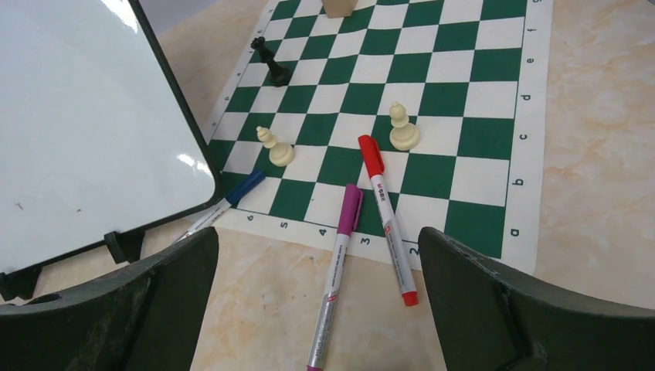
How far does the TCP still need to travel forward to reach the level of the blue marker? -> 5.1 inches
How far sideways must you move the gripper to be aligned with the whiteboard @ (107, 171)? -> Left by 7.6 inches
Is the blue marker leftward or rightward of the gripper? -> Left
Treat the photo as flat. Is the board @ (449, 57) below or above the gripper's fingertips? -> Above
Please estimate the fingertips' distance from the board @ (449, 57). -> 9.4 inches
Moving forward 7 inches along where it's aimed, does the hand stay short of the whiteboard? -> No
